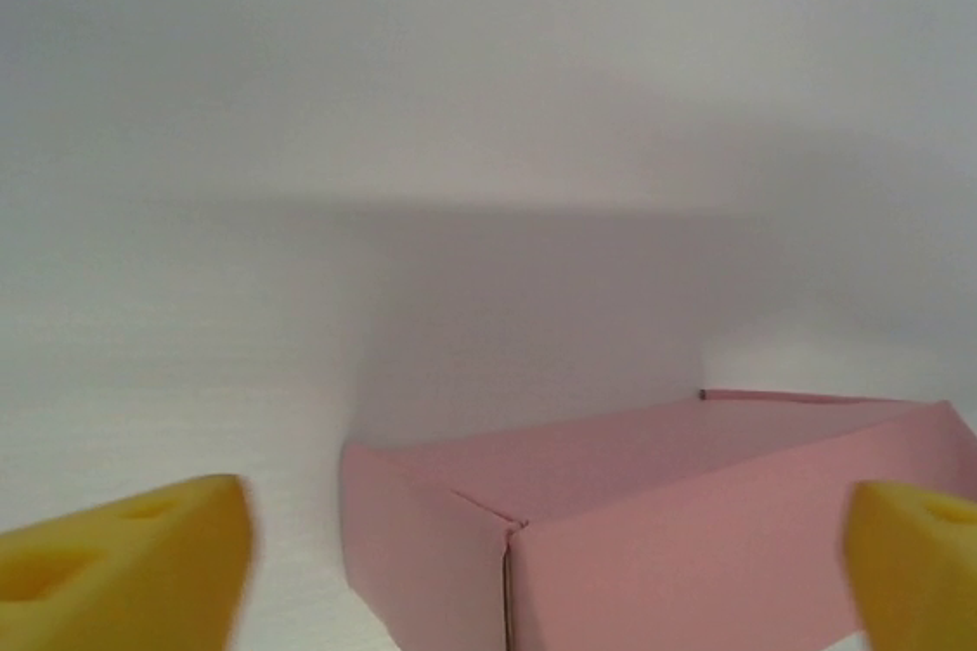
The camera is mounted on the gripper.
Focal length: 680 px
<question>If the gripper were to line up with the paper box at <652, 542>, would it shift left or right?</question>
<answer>Right.</answer>
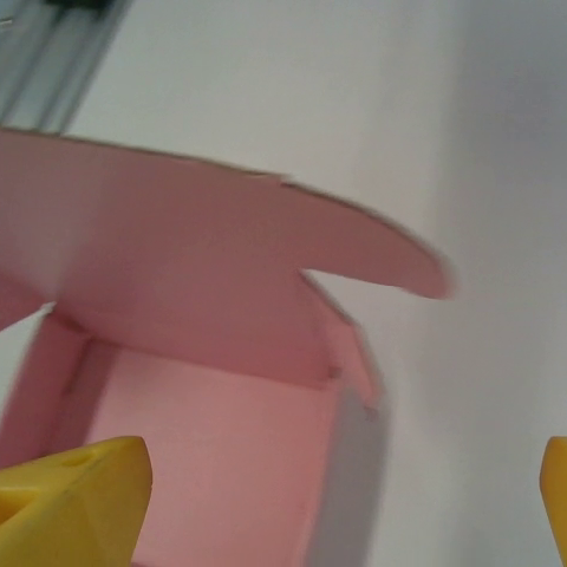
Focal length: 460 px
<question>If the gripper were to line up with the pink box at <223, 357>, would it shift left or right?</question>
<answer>Left.</answer>
